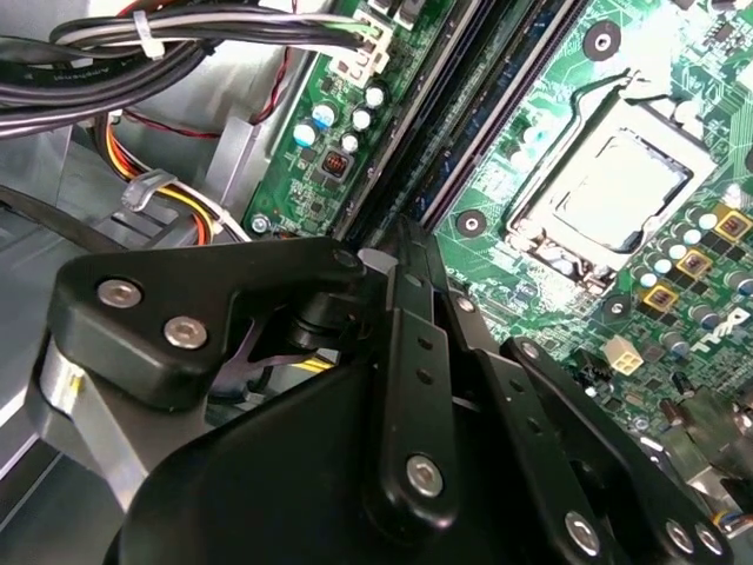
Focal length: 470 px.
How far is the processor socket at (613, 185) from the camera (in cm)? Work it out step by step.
True size ≈ 6.6 cm
Opposite edges: (560, 272), (659, 113)
Size in the image = √((659 − 560)² + (272 − 113)²) = 187 px
Depth = focal length × true size ÷ size in the image = 470 × 6.6 ÷ 187 = 16.6 cm
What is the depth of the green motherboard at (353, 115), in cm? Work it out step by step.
True size ≈ 3.3 cm
Opposite edges: (303, 93), (387, 131)
Size in the image = √((387 − 303)² + (131 − 93)²) = 92 px
Depth = focal length × true size ÷ size in the image = 470 × 3.3 ÷ 92 = 16.9 cm
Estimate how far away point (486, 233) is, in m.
0.188
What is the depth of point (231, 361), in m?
0.096
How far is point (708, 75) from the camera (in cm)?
15.4
